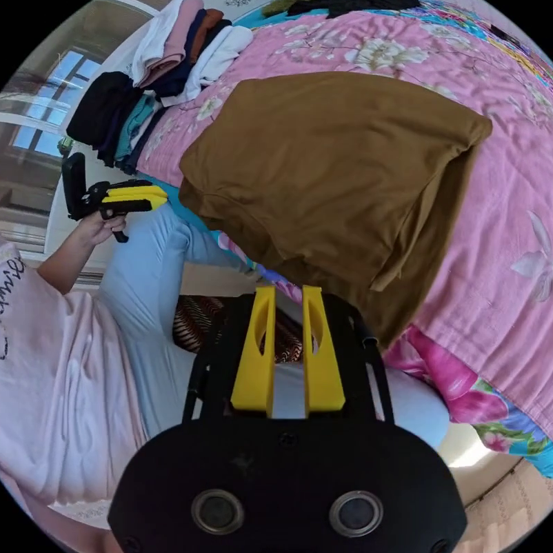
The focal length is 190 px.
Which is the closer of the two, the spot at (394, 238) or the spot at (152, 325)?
spot at (394, 238)

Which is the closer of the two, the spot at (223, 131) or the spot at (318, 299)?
spot at (318, 299)

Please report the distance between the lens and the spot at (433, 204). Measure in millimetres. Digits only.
132

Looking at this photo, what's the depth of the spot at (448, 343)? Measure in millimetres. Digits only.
126

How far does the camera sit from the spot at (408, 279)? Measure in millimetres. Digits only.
147

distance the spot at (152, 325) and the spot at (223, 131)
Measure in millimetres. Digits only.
356

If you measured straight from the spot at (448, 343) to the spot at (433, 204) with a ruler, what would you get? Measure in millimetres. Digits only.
126

